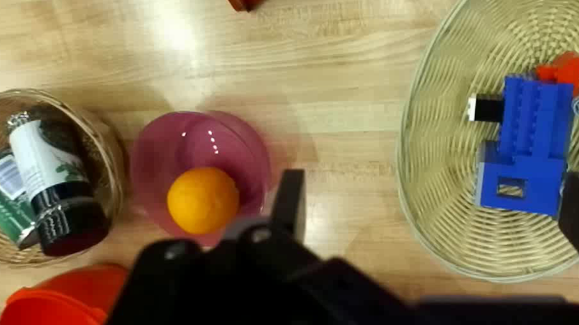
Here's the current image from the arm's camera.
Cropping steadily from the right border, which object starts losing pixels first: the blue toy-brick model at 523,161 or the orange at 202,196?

the blue toy-brick model

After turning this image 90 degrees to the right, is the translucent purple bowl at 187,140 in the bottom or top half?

top

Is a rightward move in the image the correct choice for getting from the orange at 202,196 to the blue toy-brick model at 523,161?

yes

